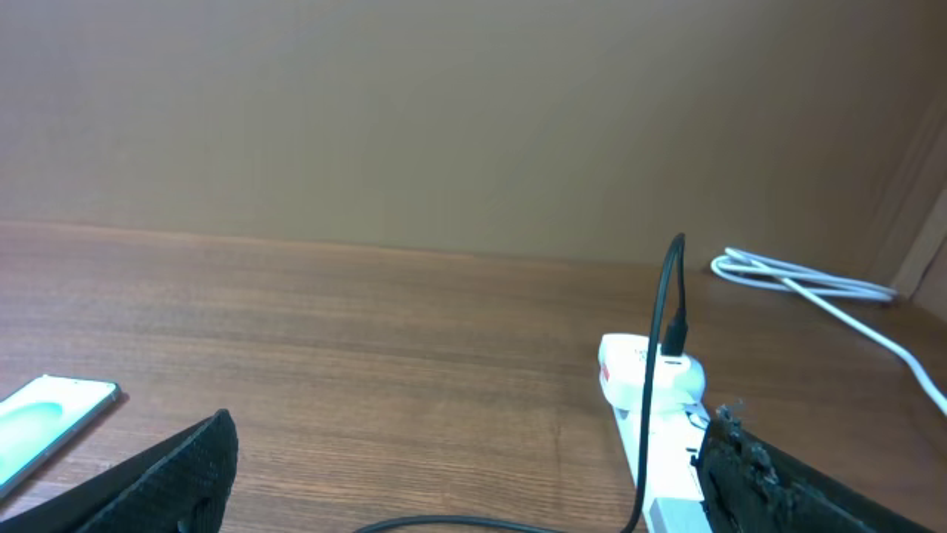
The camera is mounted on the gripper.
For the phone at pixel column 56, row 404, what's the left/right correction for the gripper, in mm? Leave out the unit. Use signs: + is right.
-295

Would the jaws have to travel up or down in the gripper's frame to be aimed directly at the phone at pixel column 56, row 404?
down

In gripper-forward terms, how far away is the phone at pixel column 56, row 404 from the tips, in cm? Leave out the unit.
19.3

